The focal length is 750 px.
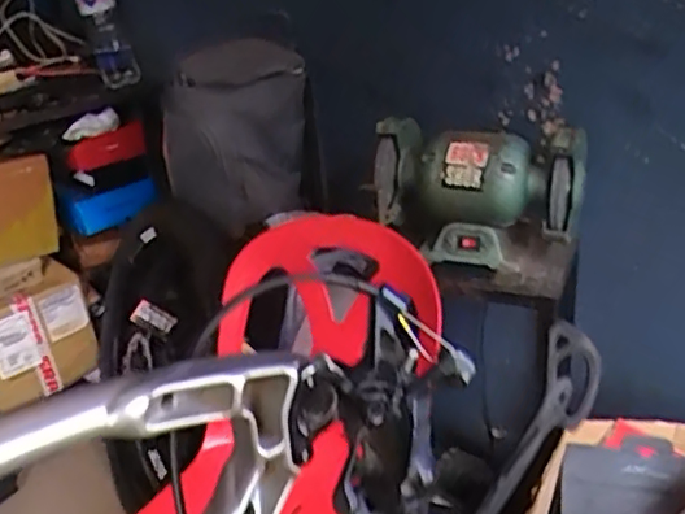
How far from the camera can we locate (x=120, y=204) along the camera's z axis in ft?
6.174

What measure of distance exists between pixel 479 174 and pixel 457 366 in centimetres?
77.9

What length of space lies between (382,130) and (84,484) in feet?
3.653

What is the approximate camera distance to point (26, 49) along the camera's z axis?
1.804 m

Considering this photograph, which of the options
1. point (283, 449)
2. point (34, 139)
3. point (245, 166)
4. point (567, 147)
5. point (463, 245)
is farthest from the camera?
point (34, 139)

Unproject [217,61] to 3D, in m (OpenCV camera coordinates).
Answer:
(-0.233, -0.364, 1.406)

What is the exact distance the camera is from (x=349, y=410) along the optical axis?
303mm

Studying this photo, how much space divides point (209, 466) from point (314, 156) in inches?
27.05

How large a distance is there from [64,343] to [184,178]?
22.44 inches

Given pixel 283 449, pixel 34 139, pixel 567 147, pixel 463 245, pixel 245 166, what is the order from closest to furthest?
pixel 283 449, pixel 567 147, pixel 463 245, pixel 245 166, pixel 34 139

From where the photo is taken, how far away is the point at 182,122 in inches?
58.37

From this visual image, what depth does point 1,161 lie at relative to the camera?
1.726 meters

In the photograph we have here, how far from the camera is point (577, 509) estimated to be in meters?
1.141

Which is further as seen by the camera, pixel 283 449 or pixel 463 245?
pixel 463 245

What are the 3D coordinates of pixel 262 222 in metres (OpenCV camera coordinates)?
(-0.154, -0.067, 1.461)

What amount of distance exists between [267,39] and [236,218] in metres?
0.343

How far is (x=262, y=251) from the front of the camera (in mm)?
1340

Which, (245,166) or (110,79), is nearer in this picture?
(245,166)

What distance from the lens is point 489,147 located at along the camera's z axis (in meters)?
1.048

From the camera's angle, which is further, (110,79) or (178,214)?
(110,79)

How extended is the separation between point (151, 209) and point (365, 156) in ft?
1.534

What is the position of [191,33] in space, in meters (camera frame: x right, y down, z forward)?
(-0.292, -0.433, 1.458)

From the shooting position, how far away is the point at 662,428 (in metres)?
1.113
